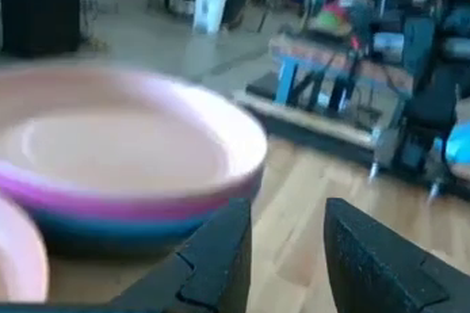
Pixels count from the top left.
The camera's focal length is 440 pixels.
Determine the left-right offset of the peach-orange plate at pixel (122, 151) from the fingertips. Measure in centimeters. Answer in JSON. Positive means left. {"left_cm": 10.0}
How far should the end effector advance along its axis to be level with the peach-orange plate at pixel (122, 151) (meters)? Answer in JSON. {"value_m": 0.184}
